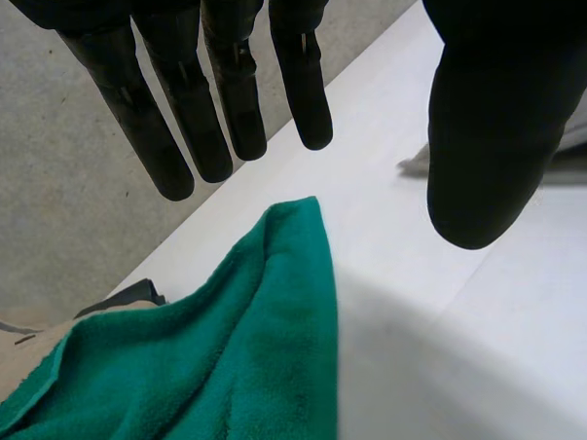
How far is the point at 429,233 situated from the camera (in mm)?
269

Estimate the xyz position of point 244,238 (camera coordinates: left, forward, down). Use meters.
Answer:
(0.044, 0.345, 0.017)

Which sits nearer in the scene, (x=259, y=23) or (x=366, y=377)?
(x=366, y=377)

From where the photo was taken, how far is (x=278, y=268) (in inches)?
12.96

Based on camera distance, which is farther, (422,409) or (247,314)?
(247,314)

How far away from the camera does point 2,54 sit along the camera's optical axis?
0.530 metres

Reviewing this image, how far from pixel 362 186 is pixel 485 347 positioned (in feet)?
0.685

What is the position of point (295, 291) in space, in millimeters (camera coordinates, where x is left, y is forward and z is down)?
(-1, 294, 55)

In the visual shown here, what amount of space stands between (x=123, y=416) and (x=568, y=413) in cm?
24.9

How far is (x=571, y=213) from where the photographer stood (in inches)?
8.36

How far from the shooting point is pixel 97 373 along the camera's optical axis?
28.6 cm

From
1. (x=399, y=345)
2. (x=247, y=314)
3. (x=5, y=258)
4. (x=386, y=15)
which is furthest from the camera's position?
(x=386, y=15)

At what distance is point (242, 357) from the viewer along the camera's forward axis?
25.6 cm

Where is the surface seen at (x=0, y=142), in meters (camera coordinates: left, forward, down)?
(0.420, 0.545, -0.111)

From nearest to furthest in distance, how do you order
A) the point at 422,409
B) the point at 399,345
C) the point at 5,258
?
the point at 422,409 → the point at 399,345 → the point at 5,258

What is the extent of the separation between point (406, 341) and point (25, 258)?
60.1 cm

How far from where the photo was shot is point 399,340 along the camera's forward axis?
0.220 meters

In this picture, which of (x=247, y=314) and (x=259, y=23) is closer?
(x=247, y=314)

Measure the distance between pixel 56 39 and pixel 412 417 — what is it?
65.6cm

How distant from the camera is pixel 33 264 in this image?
58.9 cm

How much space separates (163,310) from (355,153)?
0.263 metres

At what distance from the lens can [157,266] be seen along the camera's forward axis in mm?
588

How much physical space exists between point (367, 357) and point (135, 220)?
53.1 cm
